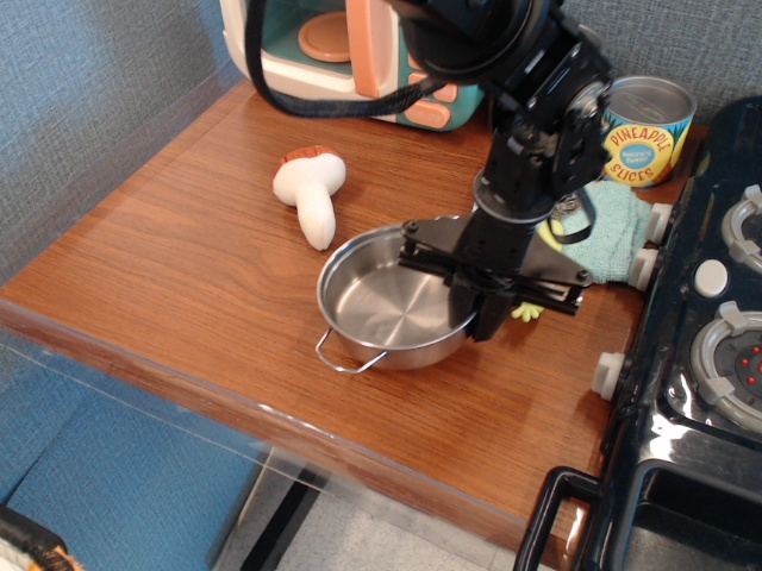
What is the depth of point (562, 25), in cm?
24.9
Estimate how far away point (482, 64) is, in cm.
22.4
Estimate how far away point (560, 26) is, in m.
0.249
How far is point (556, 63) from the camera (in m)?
0.257
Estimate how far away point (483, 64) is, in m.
0.224
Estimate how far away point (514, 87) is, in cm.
26.5
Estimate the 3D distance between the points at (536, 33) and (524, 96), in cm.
2.3
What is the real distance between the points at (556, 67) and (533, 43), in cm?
1.4
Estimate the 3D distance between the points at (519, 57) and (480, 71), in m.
0.033
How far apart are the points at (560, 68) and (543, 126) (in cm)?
3.0
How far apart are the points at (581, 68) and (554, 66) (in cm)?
1.7
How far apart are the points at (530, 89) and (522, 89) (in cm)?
0.3
